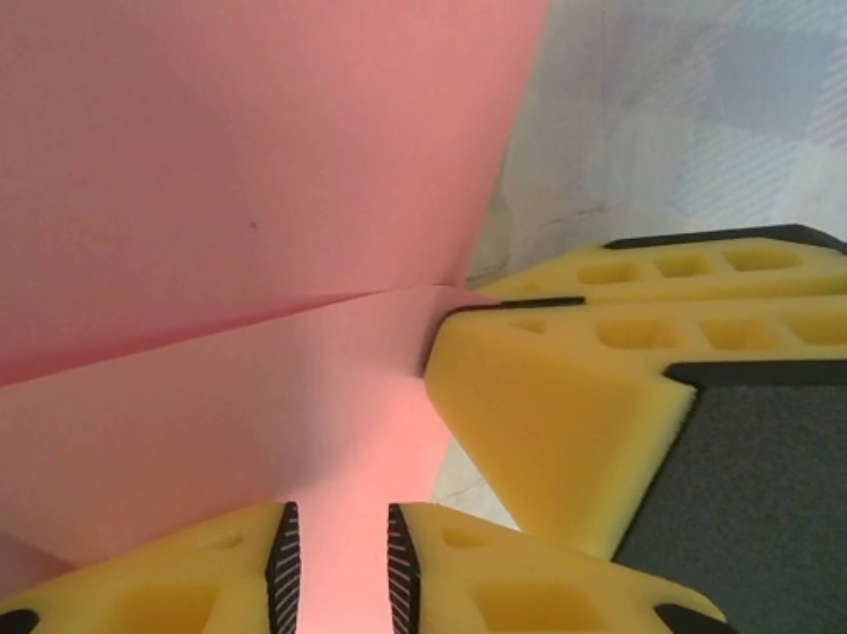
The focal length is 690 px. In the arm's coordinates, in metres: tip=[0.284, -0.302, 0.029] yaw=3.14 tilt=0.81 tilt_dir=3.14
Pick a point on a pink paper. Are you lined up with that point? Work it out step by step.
Pink paper: at (128, 105)
Going straight down, the gripper lands at: (290, 498)
Gap right in the picture ≈ -0.017 m
Gap up in the picture ≈ 0.059 m
Picture right, in the arm's axes = (cos(yaw), sin(yaw)) = (cos(3.14), sin(3.14)) = (-1.000, 0.002)
Picture up, in the arm's axes = (-sin(yaw), cos(yaw)) = (-0.002, -1.000)
Move = gap right × picture right + gap up × picture up = -0.017 × (-1.000, 0.002) + 0.059 × (-0.002, -1.000) = (0.017, -0.059) m
New position = tip + move = (0.284, -0.302) + (0.017, -0.059) = (0.301, -0.361) m
Distance to move = √(0.017² + (-0.059)²) = 0.061 m
Lined up (within 0.02 m)? 0.061 ≥ 0.02, so no
